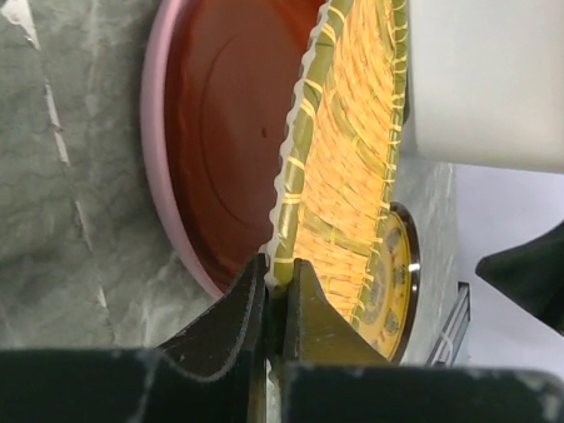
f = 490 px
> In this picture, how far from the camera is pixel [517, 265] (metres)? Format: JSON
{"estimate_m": 0.332}
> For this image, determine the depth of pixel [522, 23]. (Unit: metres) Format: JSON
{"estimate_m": 0.357}
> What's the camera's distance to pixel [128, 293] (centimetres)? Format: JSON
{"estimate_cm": 20.4}
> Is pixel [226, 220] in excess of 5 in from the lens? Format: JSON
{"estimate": true}
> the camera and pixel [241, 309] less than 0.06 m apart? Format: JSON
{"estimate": false}
